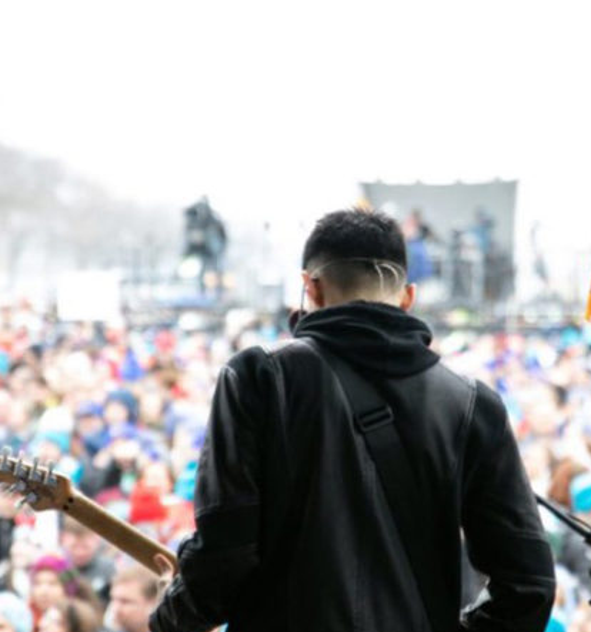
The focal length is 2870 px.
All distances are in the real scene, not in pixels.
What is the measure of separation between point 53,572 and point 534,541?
7313mm

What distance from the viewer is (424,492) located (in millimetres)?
5202

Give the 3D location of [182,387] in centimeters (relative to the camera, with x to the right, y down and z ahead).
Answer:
(-95, 60, 2398)

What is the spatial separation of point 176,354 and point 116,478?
13119 millimetres

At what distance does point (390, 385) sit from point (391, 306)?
8.1 inches

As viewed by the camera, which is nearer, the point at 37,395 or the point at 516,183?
the point at 37,395

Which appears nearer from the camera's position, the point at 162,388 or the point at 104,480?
the point at 104,480

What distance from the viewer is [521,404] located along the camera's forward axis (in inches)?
924

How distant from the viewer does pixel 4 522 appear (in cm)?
1461

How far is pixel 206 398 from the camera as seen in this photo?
23.0m

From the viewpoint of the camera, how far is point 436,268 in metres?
44.0

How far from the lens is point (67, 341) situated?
3167 cm

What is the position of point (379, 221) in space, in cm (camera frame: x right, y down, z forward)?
(16, -18, 554)

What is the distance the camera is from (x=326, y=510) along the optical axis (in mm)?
5117

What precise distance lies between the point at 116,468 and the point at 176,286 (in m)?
31.4

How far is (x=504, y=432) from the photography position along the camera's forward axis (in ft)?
17.7

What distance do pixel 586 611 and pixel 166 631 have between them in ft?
20.5

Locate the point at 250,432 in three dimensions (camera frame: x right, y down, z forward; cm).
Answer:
(-8, 21, 511)

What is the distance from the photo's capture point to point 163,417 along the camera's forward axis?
22342 millimetres

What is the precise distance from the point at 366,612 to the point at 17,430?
15419mm

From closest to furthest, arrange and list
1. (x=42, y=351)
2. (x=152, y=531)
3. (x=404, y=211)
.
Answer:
(x=152, y=531) < (x=42, y=351) < (x=404, y=211)

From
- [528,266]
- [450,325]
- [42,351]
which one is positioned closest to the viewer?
[42,351]

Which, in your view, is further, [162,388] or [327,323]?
[162,388]
